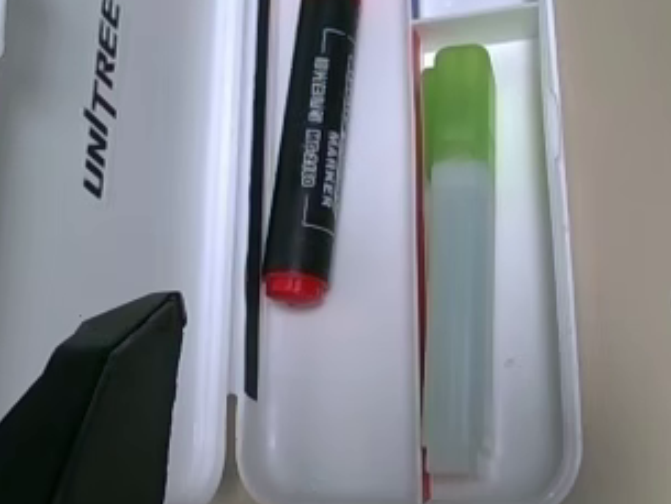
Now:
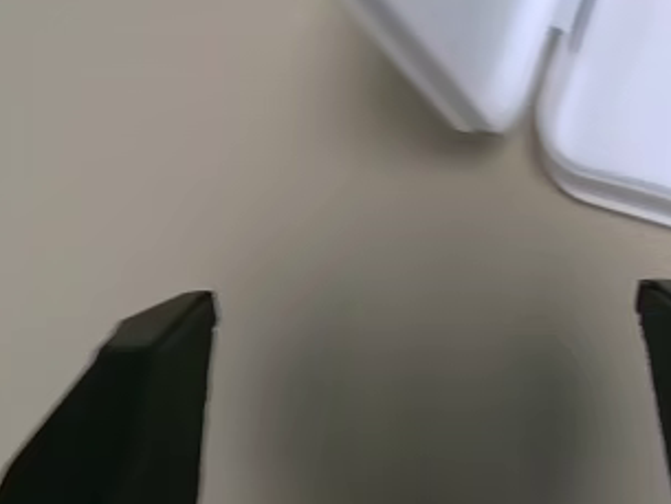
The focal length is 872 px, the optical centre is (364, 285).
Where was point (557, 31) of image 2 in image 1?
[234, 396]
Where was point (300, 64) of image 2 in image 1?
hidden
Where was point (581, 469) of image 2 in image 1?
out of view
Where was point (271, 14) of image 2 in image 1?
hidden
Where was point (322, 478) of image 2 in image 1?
out of view
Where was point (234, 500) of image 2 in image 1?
out of view
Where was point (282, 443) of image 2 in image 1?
out of view
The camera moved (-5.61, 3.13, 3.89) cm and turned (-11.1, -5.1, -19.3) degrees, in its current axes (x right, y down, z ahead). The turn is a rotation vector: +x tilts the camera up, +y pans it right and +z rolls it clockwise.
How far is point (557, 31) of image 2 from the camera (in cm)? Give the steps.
Same point in image 1: (234, 396)
Lens distortion: small
With the camera's turn undone = (234, 396) rotated by (11.1, 5.1, 19.3) degrees = (311, 193)
Parallax in x = 311 - 557 = -246 px
Pixels from centre = 311 - 364 = -53 px
Depth = (focal length * move right - pixels from centre * move ahead) / parallax = (872 * (-5.61) - (-53) * 3.89) / (-246) = (-4891.92 - (-206.17)) / (-246) = -4685.75 / (-246) = 19.0 cm
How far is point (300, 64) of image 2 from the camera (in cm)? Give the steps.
Same point in image 1: hidden, so can't triangulate
Depth ≈ 21.5 cm
